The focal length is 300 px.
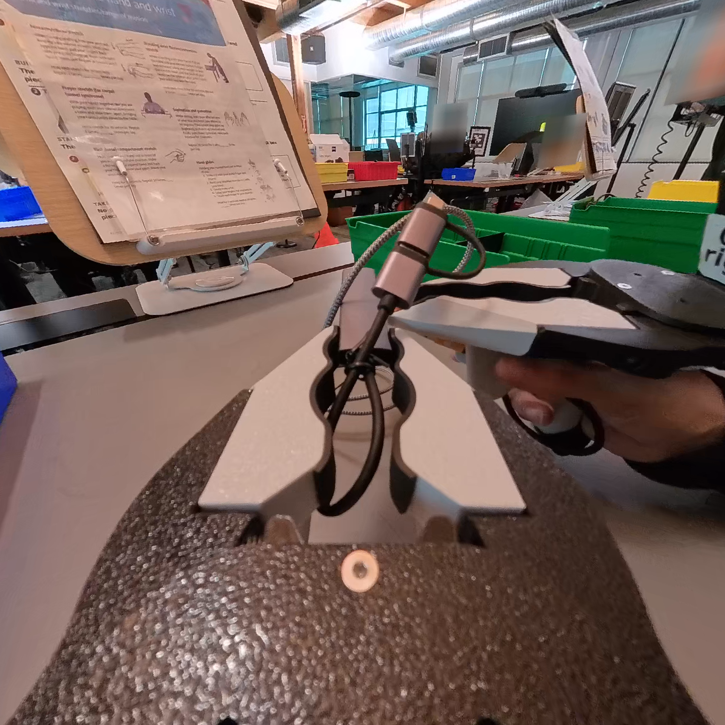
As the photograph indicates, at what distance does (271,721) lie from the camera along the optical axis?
0.037m

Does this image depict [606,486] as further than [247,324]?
No

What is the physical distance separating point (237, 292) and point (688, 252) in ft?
2.589

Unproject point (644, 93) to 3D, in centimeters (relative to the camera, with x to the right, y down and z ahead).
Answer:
(160.6, -152.9, 173.1)

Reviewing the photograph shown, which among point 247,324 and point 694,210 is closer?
point 247,324

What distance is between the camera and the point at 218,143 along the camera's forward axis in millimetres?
394

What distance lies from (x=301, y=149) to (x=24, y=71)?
295 mm

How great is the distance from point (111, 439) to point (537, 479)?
289 mm

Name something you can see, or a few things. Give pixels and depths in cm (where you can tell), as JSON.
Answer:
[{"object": "grey table", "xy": [157, 392], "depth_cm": 28.2}, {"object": "tied black cable", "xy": [377, 432]}, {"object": "flat grey hub", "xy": [358, 310], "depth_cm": 14.4}]

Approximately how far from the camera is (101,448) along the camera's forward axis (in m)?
0.228

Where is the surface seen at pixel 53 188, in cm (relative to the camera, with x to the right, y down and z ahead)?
(-30.5, -17.1, 30.0)

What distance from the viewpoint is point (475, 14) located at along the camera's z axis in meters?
4.771

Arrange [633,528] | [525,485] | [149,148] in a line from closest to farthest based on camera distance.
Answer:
[525,485]
[633,528]
[149,148]

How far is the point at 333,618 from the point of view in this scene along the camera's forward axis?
0.045 m

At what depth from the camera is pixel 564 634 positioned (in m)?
0.043

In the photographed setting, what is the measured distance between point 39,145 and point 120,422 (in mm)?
288

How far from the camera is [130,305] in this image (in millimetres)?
453

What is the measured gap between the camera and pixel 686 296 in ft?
0.461
